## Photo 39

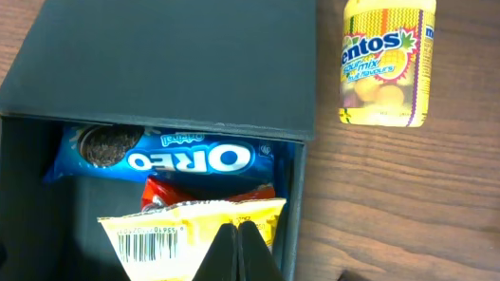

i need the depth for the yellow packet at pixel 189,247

7.1 in.

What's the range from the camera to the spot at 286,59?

7.9 in.

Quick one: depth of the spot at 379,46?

7.8 in.

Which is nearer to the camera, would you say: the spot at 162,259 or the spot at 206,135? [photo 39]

The spot at 162,259.

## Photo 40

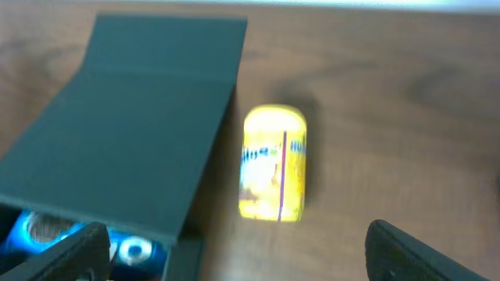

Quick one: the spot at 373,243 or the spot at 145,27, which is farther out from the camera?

The spot at 145,27.

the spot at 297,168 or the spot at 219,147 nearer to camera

The spot at 297,168.

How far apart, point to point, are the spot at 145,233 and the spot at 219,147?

4.7 in.

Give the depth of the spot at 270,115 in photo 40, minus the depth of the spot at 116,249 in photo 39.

3.4 in.

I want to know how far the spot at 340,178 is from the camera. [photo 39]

10.1 in.

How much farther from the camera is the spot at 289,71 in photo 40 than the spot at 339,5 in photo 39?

3.3 in.

